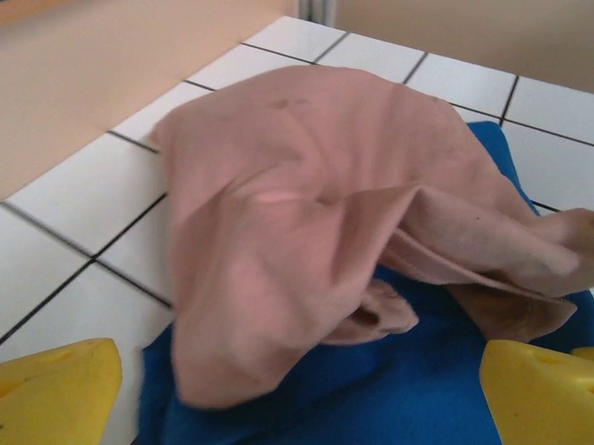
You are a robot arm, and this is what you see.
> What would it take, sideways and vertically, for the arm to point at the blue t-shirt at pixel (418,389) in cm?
Right 5.4 cm and down 6.8 cm.
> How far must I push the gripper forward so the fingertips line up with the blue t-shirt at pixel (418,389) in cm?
About 4.6 cm.
